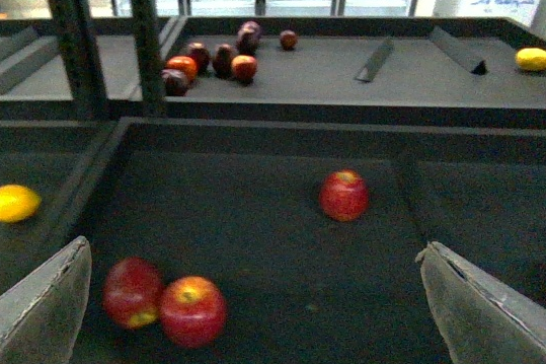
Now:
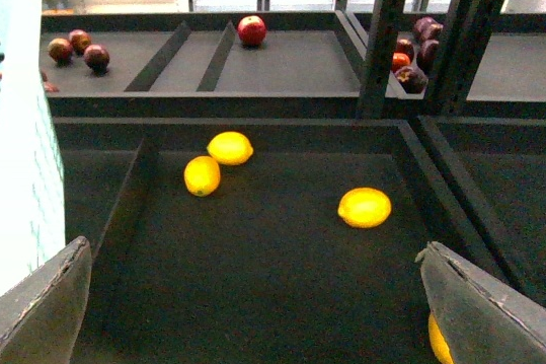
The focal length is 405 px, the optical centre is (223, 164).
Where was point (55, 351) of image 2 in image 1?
on the gripper
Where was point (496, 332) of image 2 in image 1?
on the gripper
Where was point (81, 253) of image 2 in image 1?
on the gripper
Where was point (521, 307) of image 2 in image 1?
on the gripper
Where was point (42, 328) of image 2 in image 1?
on the gripper
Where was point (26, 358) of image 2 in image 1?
on the gripper
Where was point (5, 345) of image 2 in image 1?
on the gripper
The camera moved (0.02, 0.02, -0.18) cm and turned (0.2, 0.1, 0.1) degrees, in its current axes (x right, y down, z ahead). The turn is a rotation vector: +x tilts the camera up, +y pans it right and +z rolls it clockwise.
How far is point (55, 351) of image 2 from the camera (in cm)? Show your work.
Match in image 1: it moves with the camera, so can't triangulate
Depth by eye ≈ 8.2 cm
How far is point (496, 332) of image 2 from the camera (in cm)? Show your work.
Match in image 1: it moves with the camera, so can't triangulate
Depth by eye ≈ 7.5 cm
